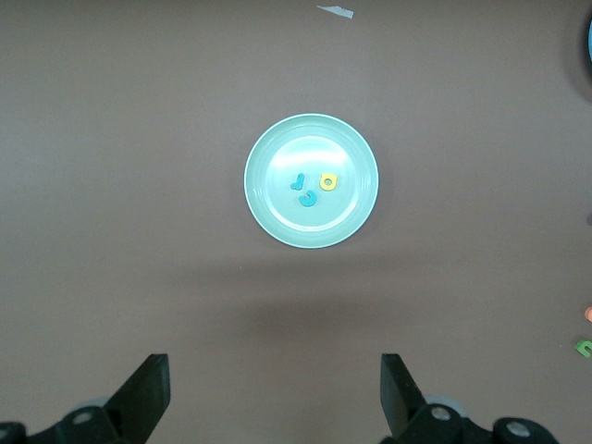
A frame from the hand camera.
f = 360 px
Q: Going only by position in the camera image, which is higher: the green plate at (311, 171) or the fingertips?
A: In the camera image, the green plate at (311, 171) appears higher than the fingertips.
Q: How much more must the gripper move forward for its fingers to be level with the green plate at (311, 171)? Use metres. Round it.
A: Close to 0.39 m.
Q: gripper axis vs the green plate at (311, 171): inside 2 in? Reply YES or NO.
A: NO
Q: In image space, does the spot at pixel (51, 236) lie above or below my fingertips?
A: In the photo, the spot at pixel (51, 236) is above the fingertips.
